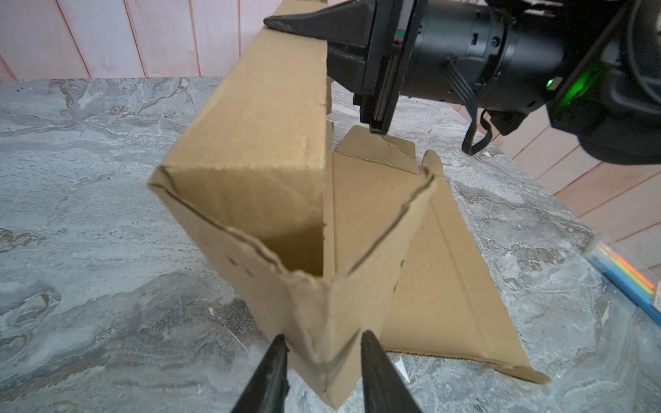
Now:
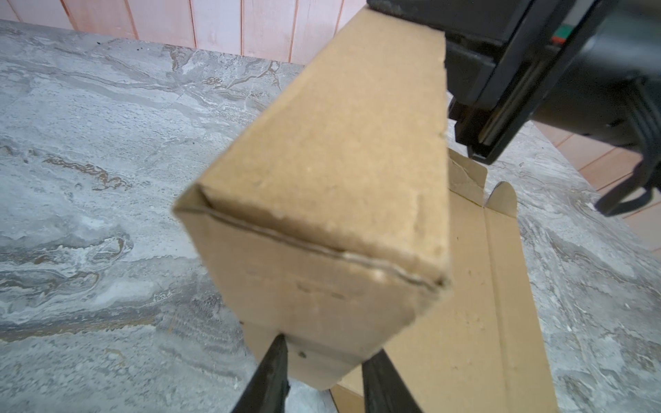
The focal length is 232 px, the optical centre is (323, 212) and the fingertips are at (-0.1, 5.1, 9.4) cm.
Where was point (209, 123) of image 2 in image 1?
[123, 154]
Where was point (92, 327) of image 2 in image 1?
[31, 388]
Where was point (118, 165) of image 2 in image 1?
[23, 220]
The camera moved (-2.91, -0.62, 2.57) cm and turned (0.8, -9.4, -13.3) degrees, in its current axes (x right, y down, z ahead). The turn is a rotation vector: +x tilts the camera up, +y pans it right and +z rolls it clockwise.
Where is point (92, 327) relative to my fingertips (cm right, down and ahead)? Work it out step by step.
Match in image 1: (31, 388)
Lens distortion: small, but non-square pixels can throw off triangulation
Depth by eye: about 15.5 cm
Right of the camera: about -15.5 cm
Down from the camera: about 7.1 cm
From the fingertips = (right, down, depth) - fingertips = (-15.5, 7.1, 15.5) - (-0.1, 5.1, 9.4) = (-15.4, 2.0, 6.1) cm
Between the fingers? no
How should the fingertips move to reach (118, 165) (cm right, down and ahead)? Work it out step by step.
Match in image 1: (23, 220)
Lens distortion: small
Corrected for the turn = (23, 220) rotated by (-0.8, 9.4, 13.3) degrees = (112, 168)
Parallax in x = 112 - 118 = -6 px, too small to triangulate
Depth by eye: about 21.7 cm
Right of the camera: about -19.2 cm
Down from the camera: about -4.2 cm
From the fingertips = (right, down, depth) - fingertips = (-19.2, -4.2, 21.7) - (-0.1, 5.1, 9.4) = (-19.1, -9.3, 12.3) cm
Between the fingers? no
